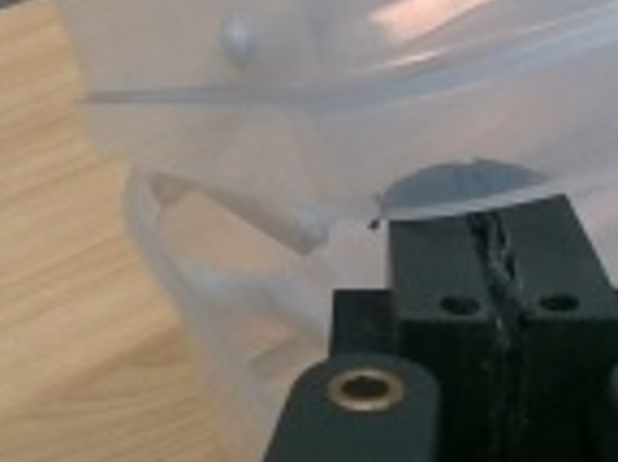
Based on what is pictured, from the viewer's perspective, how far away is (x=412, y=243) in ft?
0.313

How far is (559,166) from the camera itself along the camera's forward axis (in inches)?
4.84

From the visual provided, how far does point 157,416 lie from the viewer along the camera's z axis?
0.300m

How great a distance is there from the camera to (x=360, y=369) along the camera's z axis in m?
0.076

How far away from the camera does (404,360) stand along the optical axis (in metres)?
0.077

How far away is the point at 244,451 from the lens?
288 mm

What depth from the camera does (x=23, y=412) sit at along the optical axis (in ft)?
1.005

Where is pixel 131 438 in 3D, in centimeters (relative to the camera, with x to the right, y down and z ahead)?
(-5.4, 6.4, 29.6)

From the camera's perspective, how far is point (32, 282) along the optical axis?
34.3cm

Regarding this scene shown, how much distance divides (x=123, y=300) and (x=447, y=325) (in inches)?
10.46

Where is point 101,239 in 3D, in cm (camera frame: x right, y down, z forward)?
(-7.7, 0.3, 35.5)

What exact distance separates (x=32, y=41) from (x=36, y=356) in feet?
0.613

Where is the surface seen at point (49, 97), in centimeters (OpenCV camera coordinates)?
(-11.4, -6.0, 41.7)

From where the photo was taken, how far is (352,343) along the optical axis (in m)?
0.092
